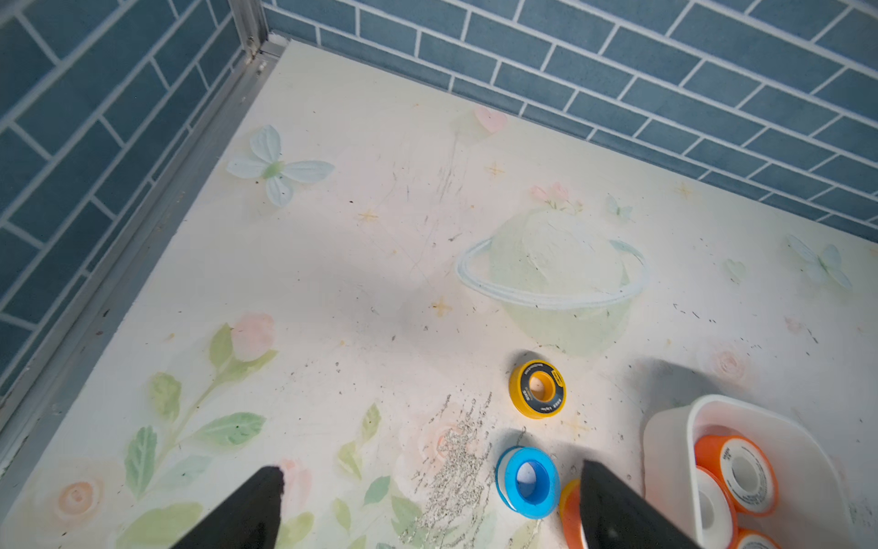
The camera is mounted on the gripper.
If the left side of the image is trimmed away right up to the gripper, is the orange spool at 733,458 removed? no
Were this image turned on its side counterclockwise, would the orange spool at 733,458 be shown below or above the black-faced yellow spool at 538,391? above
In a coordinate system for this image where y increases upward, would the black-faced yellow spool at 538,391 get a lower y value than the blue spool at 535,504? no
